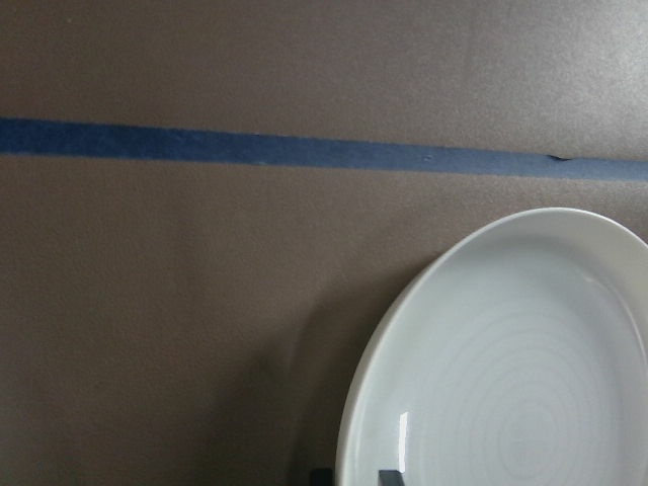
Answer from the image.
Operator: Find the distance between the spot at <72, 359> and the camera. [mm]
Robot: approximately 135 mm
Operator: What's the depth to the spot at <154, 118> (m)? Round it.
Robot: approximately 0.15 m
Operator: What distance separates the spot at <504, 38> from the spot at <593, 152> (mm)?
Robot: approximately 67 mm
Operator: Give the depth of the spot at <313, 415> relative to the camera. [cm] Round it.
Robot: approximately 16 cm
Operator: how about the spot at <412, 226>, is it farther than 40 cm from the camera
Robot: no
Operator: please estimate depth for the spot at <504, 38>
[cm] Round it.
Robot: approximately 20 cm
